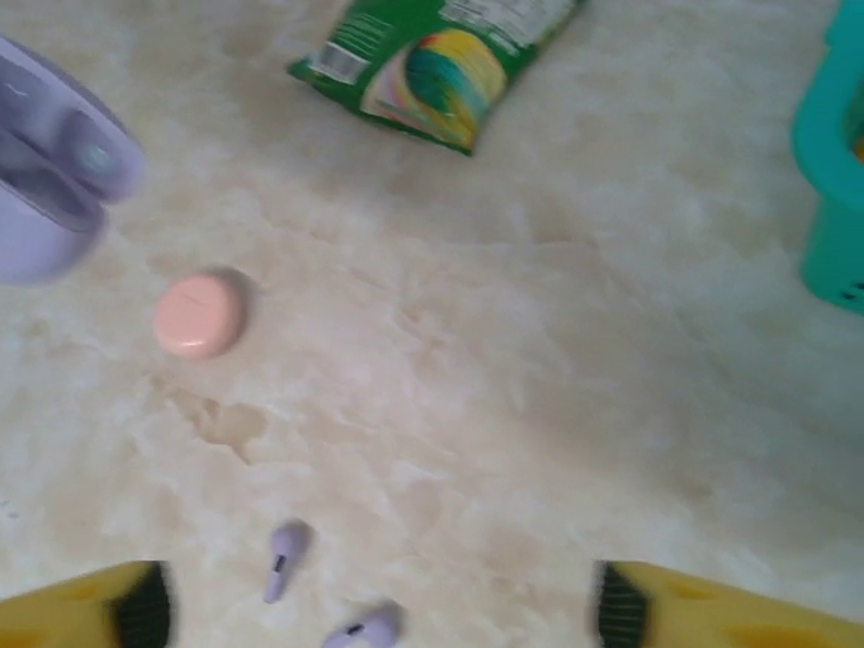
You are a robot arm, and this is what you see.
### Working left-to-right across the frame, which of the lid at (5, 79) and the green snack packet at (422, 68) gets handled last, the lid or the green snack packet at (422, 68)?
A. the lid B. the green snack packet
B

### Dragging both straight at the camera, does the lid reach it after the green snack packet at (422, 68)?
A. no B. yes
A

### Would the lid need a longer hook than the green snack packet at (422, 68) to pull it in to the camera?
A. no B. yes
A

### If the photo were rotated 180 degrees, which side of the lid would the green snack packet at (422, 68) be on, left or right?
A. right B. left
B

